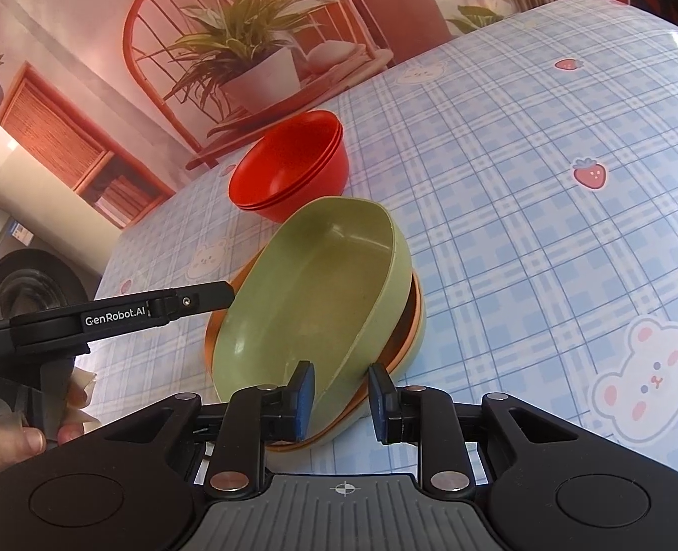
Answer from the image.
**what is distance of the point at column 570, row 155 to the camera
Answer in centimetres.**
Approximately 22.8 cm.

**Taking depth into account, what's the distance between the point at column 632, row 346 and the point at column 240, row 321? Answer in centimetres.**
Approximately 22.3 cm.

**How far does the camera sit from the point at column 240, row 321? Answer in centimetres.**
Approximately 21.9 cm.

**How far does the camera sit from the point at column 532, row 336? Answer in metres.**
Approximately 0.184 m.

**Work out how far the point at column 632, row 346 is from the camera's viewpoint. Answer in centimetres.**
Approximately 14.8 cm.

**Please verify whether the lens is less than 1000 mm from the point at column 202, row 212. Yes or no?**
Yes.

